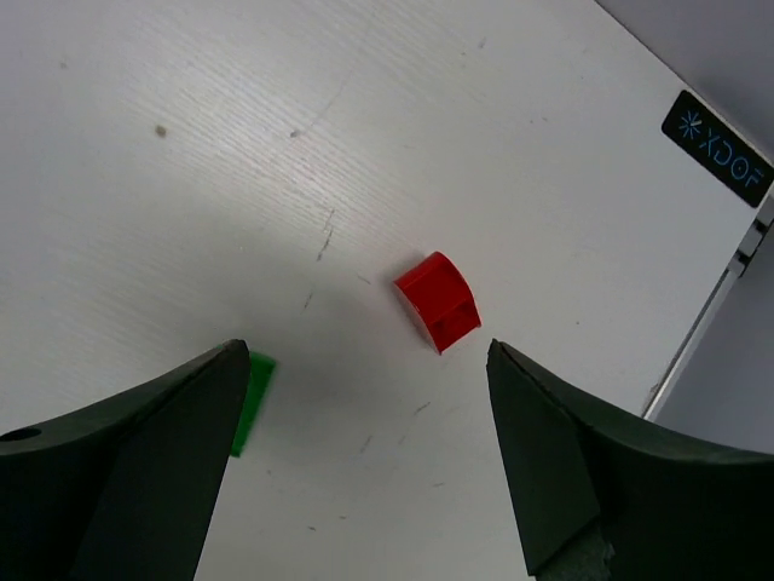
Q1. Is the strip of image to the left of the small dark green lego at x=261, y=366 wider than the strip to its right?
A1. No.

Q2. With the camera turning rightward, would whatever is at the centre of the current view leave the shot later or earlier than the small dark green lego at x=261, y=366?
A2. Later.

